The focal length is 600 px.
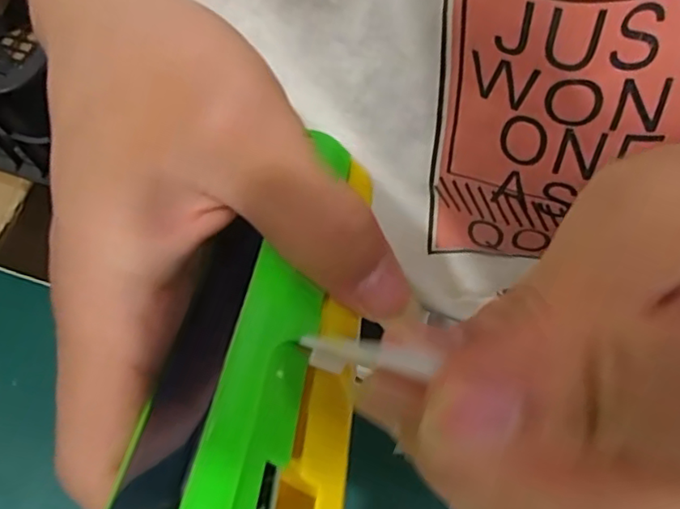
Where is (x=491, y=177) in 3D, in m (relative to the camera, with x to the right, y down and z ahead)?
(0.060, -0.030, 0.233)

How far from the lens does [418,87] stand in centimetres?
21.5

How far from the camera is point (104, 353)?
12.3 centimetres

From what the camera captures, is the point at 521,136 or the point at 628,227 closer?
the point at 628,227

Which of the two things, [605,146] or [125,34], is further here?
[605,146]

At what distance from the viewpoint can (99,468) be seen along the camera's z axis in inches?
4.79

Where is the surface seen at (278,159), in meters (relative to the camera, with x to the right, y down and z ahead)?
(-0.012, -0.019, 0.125)

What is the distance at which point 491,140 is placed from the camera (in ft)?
0.716

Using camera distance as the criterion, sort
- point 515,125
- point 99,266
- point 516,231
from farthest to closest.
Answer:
point 516,231 → point 515,125 → point 99,266

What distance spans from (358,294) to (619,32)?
110 mm

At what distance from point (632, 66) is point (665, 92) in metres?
0.014

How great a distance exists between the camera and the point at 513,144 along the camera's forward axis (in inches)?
8.42

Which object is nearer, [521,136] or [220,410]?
[220,410]

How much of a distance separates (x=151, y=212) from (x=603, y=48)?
0.134 meters

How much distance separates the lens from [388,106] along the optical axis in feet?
0.737

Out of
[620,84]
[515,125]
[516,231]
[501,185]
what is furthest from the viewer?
[516,231]

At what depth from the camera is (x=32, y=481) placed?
0.257 metres

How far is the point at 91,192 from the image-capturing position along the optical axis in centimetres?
12.9

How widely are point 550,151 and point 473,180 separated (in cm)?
3.8

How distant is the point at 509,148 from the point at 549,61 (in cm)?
4.1

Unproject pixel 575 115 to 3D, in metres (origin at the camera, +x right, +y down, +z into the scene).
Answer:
(0.075, -0.044, 0.190)

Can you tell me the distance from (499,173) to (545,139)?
27 millimetres

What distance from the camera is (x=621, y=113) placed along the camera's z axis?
7.36 inches
